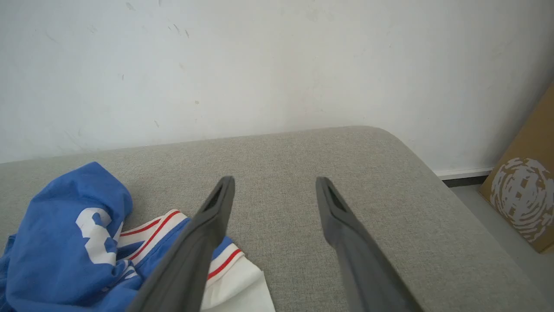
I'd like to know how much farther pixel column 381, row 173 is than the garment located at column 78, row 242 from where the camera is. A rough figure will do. About 131 mm
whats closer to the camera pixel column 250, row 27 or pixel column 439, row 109 Pixel column 250, row 27
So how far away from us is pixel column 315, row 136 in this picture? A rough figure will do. About 442 mm
